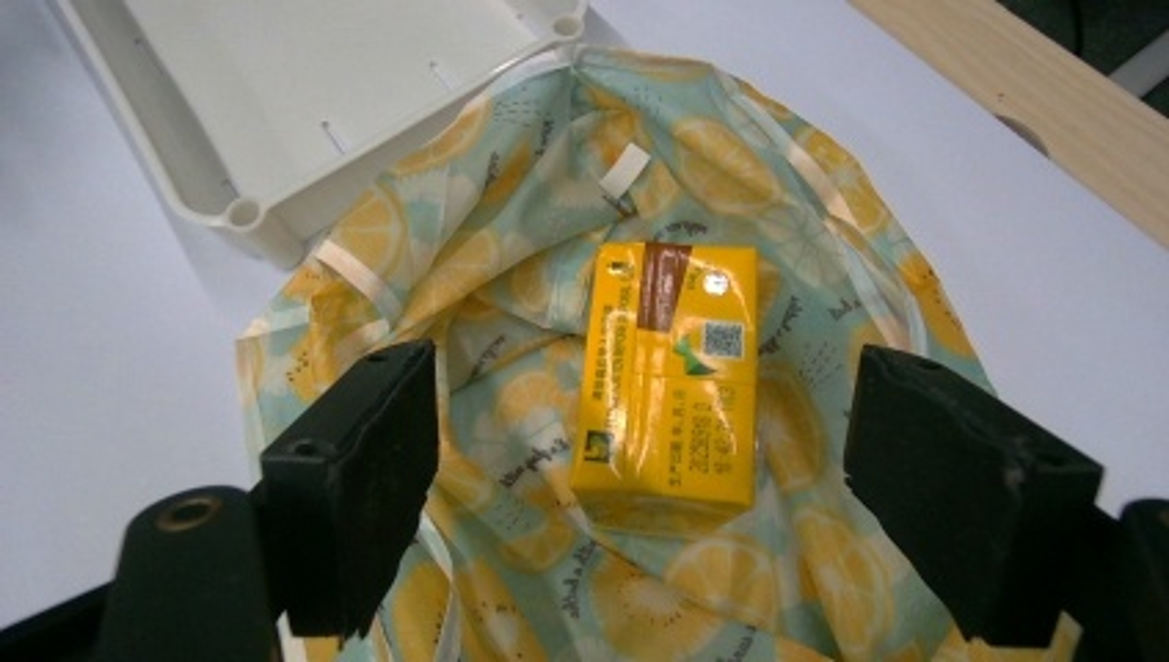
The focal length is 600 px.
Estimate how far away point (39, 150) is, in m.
0.309
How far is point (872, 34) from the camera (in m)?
0.319
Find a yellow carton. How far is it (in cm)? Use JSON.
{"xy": [671, 382], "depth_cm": 13.9}
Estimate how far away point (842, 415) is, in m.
0.216
